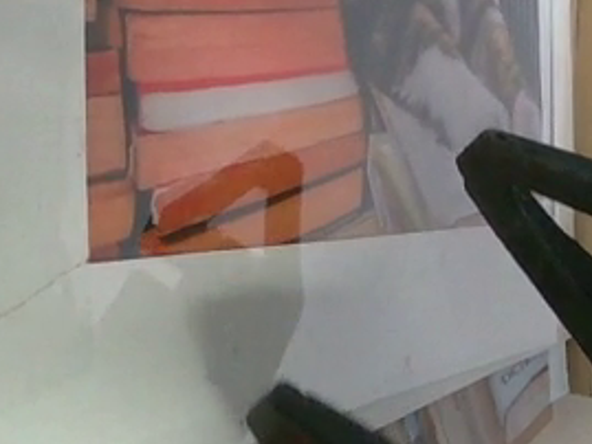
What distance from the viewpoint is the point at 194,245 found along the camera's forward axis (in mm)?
168

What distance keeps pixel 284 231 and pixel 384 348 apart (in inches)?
2.32

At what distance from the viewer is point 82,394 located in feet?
0.47

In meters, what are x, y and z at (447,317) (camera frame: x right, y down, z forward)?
(0.046, 0.029, 0.272)

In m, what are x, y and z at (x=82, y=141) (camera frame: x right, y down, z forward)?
(-0.036, -0.014, 0.142)

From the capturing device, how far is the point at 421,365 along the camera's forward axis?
10.13 inches

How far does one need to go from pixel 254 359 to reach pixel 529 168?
75 mm

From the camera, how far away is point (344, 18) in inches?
8.41

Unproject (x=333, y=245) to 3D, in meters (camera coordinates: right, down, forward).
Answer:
(0.009, 0.006, 0.212)

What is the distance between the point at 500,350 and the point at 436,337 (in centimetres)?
5.6

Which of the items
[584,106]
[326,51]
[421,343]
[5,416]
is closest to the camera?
[5,416]

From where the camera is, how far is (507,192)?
8.12 inches

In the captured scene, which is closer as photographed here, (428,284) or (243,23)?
(243,23)

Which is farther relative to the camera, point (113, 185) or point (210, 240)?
point (210, 240)

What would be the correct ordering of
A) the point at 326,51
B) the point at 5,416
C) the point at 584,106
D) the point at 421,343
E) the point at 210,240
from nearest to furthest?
the point at 5,416 < the point at 210,240 < the point at 326,51 < the point at 421,343 < the point at 584,106

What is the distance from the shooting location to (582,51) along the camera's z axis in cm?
39.2

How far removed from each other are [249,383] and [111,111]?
0.07 metres

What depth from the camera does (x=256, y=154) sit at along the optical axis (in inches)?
7.25

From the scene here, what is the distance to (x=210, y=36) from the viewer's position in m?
0.17

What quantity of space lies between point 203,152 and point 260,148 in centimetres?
2.0

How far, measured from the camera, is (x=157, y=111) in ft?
0.52

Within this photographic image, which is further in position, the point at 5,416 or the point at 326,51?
the point at 326,51

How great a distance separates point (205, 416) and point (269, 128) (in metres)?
0.06
